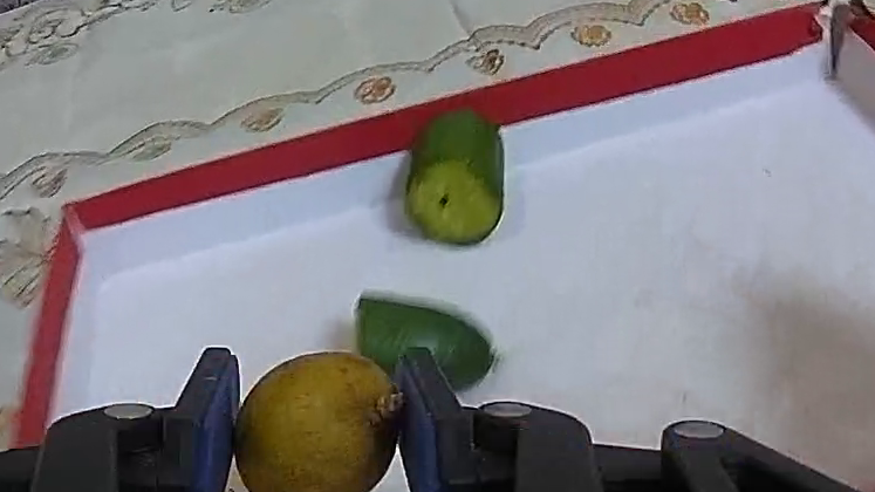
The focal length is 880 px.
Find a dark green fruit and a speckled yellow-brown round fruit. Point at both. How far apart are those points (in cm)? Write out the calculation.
Dark green fruit: pixel (378, 319), depth ≈ 23.6 cm
Speckled yellow-brown round fruit: pixel (313, 445), depth ≈ 12.8 cm
Offset across the image ≈ 1.7 cm
Depth offset = 23.6 − 12.8 = 10.8 cm
Straight-line distance = √(offset across the image² + depth offset²) = √(1.7² + 10.8²) = 10.9 cm
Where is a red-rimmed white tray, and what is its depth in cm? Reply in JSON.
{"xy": [749, 233], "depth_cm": 26.6}
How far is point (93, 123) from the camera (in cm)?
43.9
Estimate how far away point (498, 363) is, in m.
0.252
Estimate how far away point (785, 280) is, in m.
0.247
